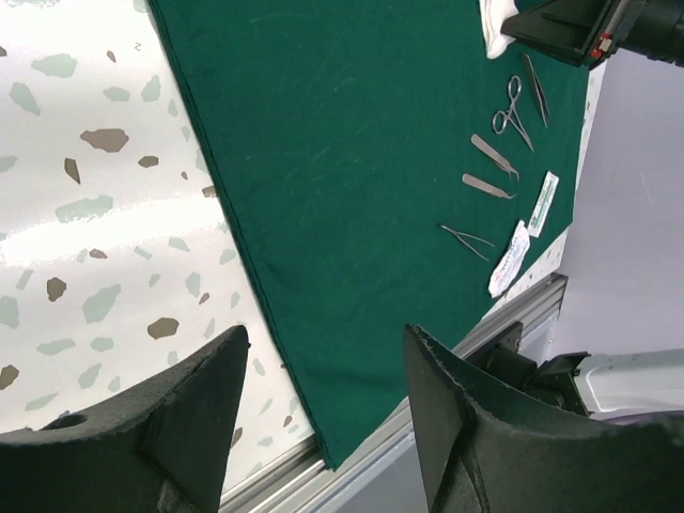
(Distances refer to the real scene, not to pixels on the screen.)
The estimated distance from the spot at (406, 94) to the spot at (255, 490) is 36.3 centimeters.
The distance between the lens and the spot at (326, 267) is 33.7 centimeters.
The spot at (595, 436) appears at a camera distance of 4.3 centimeters.
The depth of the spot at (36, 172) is 18.9 centimeters.
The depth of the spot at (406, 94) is 34.4 centimeters.
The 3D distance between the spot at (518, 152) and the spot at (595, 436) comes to 52.7 centimeters.
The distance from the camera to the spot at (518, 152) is 51.3 centimeters.
